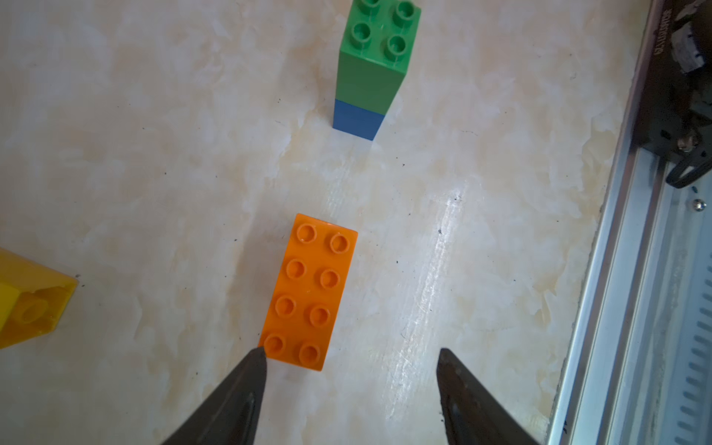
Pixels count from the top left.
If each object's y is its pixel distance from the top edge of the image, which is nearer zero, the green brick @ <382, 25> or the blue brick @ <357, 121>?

the green brick

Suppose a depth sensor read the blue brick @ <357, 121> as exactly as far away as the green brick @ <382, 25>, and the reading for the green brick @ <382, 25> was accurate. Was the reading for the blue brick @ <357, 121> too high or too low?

too low

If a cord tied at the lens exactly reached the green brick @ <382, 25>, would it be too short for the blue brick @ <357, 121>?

yes

